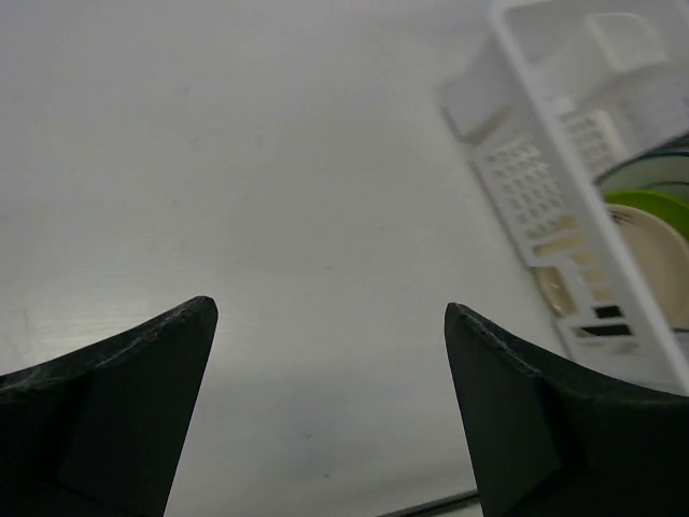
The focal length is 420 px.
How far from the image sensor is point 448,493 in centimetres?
41.3

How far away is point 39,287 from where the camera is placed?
34.1 centimetres

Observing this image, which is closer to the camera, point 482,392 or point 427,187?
point 482,392

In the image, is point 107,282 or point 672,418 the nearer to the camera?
point 672,418

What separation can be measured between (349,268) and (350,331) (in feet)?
0.21

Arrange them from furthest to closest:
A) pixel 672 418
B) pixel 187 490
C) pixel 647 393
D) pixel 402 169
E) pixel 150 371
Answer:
pixel 402 169
pixel 187 490
pixel 150 371
pixel 647 393
pixel 672 418

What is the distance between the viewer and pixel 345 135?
18.20 inches

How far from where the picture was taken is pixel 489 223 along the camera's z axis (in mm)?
498

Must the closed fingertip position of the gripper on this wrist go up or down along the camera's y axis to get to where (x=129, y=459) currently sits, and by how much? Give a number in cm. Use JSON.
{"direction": "down", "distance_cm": 2.7}

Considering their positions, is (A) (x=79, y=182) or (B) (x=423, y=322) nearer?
(A) (x=79, y=182)

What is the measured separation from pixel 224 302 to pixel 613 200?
0.42 m

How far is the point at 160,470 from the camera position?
10.9 cm

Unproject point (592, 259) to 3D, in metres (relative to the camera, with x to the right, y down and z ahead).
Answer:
(0.245, -0.003, 0.414)

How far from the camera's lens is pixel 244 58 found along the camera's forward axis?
0.45 metres

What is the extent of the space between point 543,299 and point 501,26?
0.30 m

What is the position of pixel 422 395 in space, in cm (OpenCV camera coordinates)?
(7.9, 13.4, 42.5)

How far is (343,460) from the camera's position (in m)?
0.39

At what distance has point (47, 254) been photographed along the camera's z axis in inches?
13.69

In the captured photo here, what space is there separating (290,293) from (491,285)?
231mm

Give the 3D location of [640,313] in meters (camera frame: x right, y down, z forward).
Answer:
(0.265, 0.046, 0.375)

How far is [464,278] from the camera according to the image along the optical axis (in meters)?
0.47

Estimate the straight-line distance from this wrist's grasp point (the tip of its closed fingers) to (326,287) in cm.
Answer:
26.9

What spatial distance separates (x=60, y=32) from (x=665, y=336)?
0.61m

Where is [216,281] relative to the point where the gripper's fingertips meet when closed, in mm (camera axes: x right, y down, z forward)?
(-111, 1, 237)

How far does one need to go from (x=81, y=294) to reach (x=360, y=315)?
0.812ft

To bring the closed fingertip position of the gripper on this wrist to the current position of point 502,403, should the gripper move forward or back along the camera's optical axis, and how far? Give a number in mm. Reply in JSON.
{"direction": "back", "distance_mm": 55}

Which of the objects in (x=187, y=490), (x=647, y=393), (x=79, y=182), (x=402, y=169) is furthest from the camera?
(x=402, y=169)
